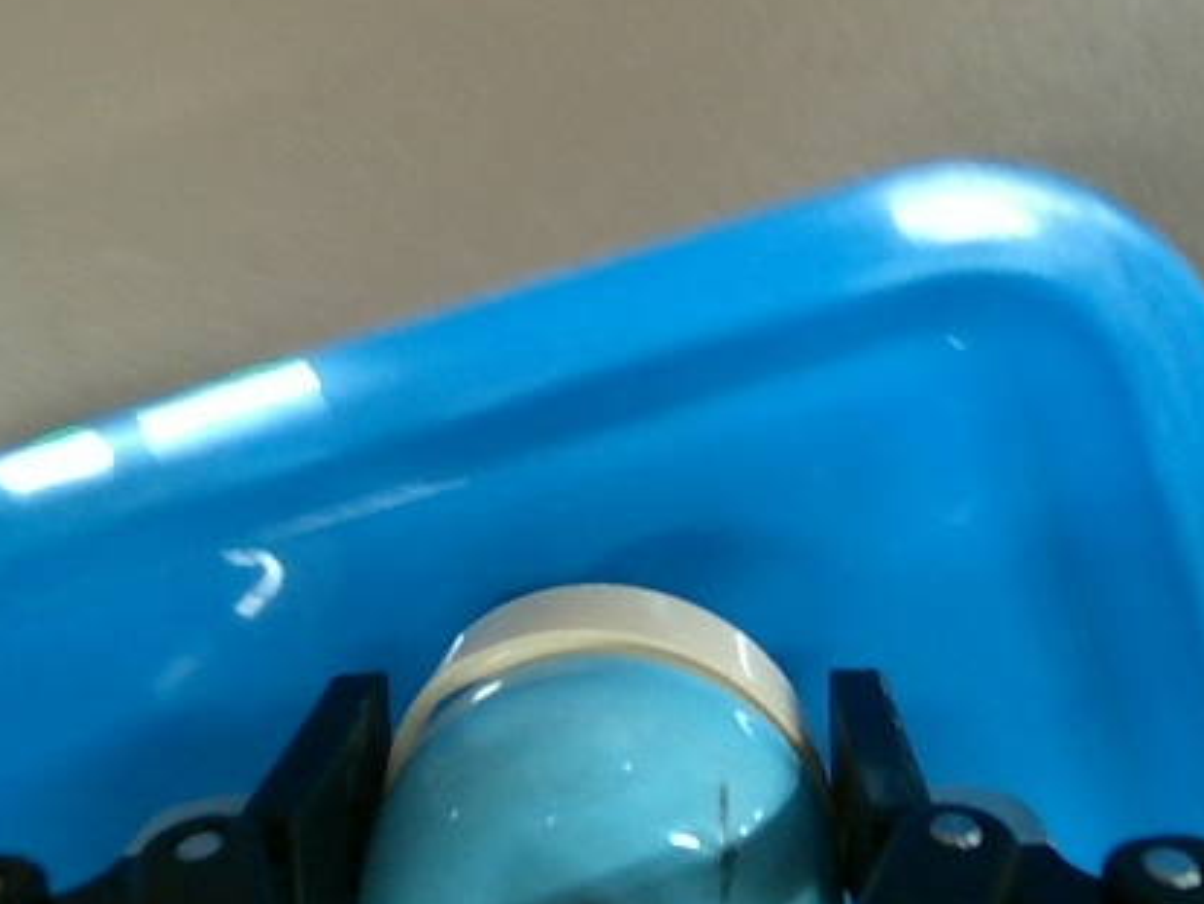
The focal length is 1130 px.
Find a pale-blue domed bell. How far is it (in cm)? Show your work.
Location: (602, 785)
Opposite edges: (383, 793), (826, 793)
Apparent size = 826 - 383 = 443 px
Real size ≈ 5.2 cm
Depth = focal length · real size / apparent size = 1130 · 5.2 / 443 = 13.3 cm
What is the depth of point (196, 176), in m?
0.19
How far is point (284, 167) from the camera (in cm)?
18.8
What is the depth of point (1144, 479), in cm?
15.0
